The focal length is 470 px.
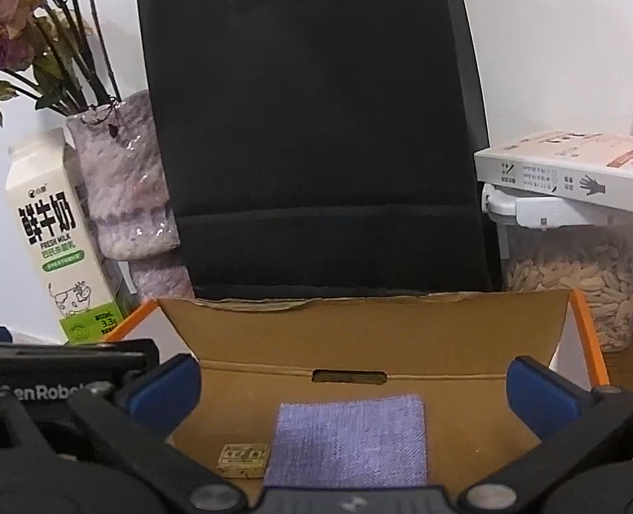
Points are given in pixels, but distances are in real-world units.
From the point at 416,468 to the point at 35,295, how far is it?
848 millimetres

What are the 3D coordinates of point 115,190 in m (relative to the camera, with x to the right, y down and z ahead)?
(-0.183, -0.059, 0.397)

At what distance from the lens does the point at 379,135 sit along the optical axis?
0.940 feet

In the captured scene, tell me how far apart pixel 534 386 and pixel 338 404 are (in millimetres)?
216

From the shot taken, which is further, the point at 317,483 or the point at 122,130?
the point at 122,130

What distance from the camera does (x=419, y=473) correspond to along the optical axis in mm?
241

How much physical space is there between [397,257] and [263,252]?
4.28 inches

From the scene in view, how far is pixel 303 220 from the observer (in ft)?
1.116

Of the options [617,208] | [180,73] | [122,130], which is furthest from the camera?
[122,130]

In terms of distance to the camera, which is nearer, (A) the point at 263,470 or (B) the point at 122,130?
(A) the point at 263,470

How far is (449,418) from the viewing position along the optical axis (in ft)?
0.935

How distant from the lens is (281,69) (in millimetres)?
300

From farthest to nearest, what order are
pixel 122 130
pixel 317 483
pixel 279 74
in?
pixel 122 130 > pixel 279 74 > pixel 317 483

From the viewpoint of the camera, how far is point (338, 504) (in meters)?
0.055

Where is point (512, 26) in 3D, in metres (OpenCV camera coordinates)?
(0.153, -0.183, 0.318)

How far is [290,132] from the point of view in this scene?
317 mm

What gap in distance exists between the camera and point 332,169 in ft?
1.030

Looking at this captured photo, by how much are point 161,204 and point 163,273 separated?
0.073 m

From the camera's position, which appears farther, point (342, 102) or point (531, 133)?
point (531, 133)

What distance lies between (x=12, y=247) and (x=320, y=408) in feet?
2.552

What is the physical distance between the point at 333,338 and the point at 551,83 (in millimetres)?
264

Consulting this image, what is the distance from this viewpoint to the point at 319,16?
271 millimetres

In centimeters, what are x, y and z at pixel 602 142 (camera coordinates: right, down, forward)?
(19.0, -7.7, 26.7)
